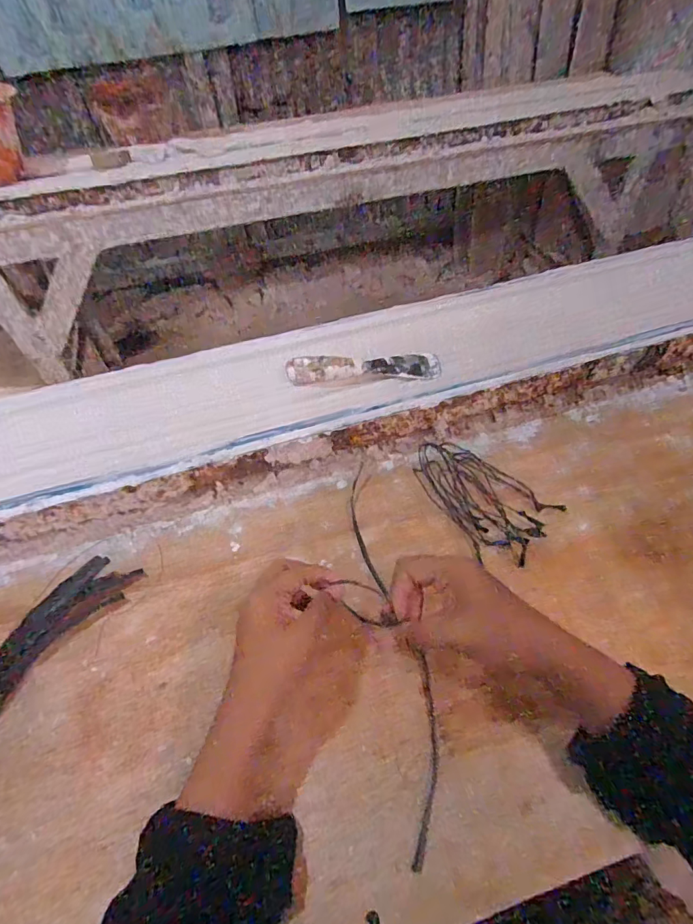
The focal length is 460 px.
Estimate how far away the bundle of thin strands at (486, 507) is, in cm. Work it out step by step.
Edge pixels: (418, 460), (546, 536)
Actual size ≈ 15.9 cm
Size in pixels = √((546 - 418)² + (536 - 460)²) = 149 px
Depth = focal length · actual size / size in pixels = 460 · 15.9 / 149 = 49.1 cm
